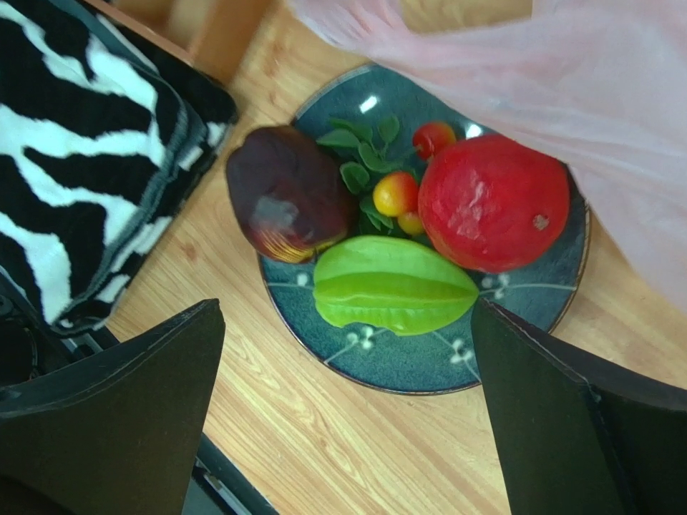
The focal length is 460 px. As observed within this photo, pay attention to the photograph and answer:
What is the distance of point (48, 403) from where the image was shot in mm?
70

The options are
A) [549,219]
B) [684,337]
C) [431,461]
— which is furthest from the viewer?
[431,461]

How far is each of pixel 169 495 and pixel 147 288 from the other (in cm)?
32.6

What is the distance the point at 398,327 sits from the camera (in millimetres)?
270

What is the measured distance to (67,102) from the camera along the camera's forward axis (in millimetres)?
387

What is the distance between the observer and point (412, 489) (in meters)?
0.322

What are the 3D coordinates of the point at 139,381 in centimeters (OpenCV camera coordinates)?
(-4.1, 2.5, 9.2)

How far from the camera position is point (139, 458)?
3.66 inches

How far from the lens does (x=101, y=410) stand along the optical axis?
7.9 centimetres

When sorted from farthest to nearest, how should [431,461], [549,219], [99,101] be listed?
[99,101]
[431,461]
[549,219]

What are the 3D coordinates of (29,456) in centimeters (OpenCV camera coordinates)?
(-4.2, 2.7, 6.2)

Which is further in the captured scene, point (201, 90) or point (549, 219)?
point (201, 90)

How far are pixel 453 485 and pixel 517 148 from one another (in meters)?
0.226

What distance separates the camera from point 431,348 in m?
0.297

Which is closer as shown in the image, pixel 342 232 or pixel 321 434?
pixel 342 232

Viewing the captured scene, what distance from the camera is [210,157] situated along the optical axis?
14.15 inches

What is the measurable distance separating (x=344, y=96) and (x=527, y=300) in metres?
0.173

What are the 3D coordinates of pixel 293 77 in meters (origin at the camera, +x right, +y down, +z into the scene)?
(-0.037, -0.134, 0.343)

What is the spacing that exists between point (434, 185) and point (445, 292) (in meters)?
0.065

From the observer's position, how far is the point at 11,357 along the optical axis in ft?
1.372

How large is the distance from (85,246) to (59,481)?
0.355 meters

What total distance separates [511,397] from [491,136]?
0.155 metres
